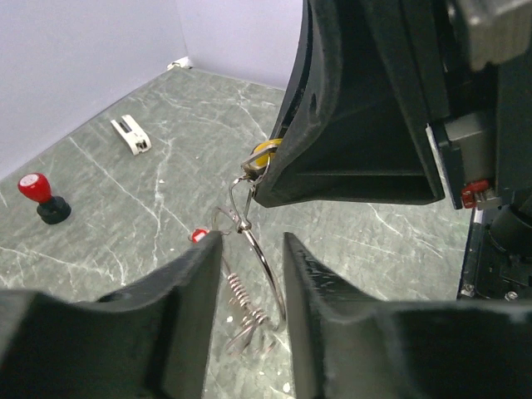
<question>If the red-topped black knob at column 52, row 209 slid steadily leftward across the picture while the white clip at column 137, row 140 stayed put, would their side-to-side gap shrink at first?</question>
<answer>No</answer>
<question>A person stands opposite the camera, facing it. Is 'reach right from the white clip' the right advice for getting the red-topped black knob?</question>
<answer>Yes</answer>
